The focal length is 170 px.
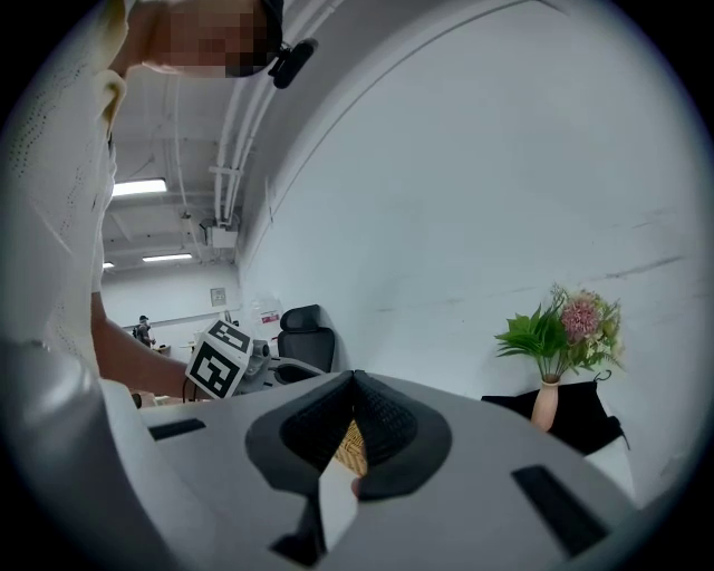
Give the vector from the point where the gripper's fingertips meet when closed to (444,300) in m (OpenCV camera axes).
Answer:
(0.276, -0.014, 0.380)

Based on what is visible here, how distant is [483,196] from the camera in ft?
1.20

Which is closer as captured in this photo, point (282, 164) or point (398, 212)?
point (398, 212)

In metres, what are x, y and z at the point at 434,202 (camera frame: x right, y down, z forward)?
(0.243, -0.269, 0.471)

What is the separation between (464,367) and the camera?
443 millimetres

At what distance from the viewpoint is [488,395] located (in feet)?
1.25

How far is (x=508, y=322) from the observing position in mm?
328

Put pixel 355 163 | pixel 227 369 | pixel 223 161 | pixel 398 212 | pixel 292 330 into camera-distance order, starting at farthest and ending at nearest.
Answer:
pixel 223 161 → pixel 292 330 → pixel 355 163 → pixel 398 212 → pixel 227 369

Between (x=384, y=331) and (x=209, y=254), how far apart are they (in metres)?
5.04

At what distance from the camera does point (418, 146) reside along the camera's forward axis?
467mm

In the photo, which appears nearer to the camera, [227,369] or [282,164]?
[227,369]

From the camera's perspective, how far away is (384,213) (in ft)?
2.02

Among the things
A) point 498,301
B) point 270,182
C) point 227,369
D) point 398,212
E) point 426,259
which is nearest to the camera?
point 227,369

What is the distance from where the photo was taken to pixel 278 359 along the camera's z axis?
246mm

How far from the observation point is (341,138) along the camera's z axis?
0.73m

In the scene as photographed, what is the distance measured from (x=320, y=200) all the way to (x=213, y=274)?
5.05 m

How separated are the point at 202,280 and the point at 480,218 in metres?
5.83

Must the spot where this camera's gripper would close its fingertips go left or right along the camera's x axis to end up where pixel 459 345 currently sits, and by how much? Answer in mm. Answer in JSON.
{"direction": "right", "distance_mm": 319}

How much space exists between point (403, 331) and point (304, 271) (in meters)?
0.81

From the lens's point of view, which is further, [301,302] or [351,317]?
[301,302]

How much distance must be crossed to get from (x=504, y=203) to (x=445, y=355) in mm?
477

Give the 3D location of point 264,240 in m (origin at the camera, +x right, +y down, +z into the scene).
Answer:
(-1.106, -0.571, 1.838)

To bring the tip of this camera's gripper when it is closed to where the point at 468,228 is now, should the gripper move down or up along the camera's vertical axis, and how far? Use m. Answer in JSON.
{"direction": "up", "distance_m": 0.222}

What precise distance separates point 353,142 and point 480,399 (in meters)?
1.17

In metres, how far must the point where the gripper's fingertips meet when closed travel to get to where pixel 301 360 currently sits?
1.02

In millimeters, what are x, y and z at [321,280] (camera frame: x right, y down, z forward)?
(-209, -44, 981)

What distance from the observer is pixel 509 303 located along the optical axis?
351 millimetres
